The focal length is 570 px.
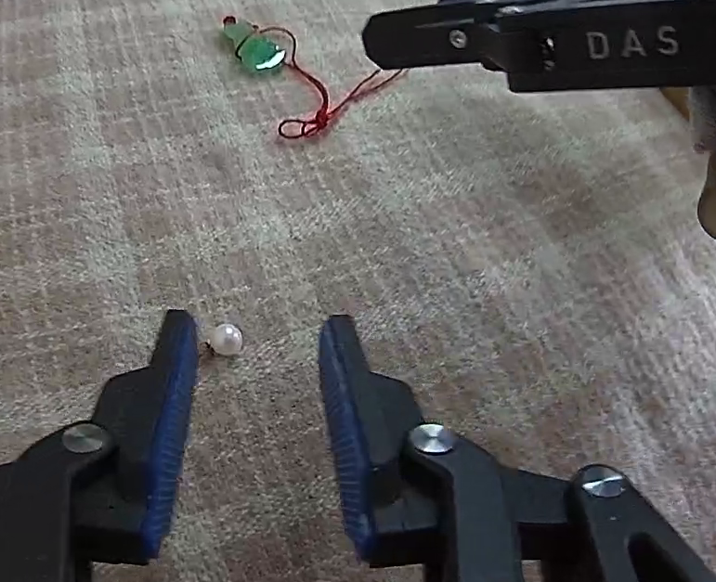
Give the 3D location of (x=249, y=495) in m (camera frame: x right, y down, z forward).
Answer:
(-0.025, 0.052, 0.136)

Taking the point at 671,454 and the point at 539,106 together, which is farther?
the point at 539,106

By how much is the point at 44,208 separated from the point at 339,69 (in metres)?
0.128

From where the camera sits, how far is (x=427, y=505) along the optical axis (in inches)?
2.97

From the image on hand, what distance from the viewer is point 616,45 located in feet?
0.344

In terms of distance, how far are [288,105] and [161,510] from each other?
0.535 feet

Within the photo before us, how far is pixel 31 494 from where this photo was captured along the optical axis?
0.203 ft

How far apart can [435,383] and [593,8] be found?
0.350 ft

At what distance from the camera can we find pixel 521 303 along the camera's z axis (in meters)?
0.185

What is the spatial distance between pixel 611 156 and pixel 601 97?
4.3 cm

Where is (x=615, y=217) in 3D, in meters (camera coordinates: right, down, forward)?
(0.107, -0.025, 0.218)

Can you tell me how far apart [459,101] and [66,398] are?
7.22 inches

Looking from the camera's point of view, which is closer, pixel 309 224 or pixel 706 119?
pixel 706 119

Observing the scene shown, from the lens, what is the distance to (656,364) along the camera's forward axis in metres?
0.189

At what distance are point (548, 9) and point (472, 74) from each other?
135mm

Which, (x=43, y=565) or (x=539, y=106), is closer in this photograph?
(x=43, y=565)

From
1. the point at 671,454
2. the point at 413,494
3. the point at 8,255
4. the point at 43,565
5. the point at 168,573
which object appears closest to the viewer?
the point at 43,565

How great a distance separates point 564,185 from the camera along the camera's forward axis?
219 millimetres

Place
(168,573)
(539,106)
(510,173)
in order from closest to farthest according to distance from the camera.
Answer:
(168,573) → (510,173) → (539,106)

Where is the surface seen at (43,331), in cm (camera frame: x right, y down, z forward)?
(-8.3, 1.4, 13.7)

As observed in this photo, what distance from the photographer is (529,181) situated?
214 mm

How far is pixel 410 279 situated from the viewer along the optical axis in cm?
17.8

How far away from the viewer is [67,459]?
0.070 meters
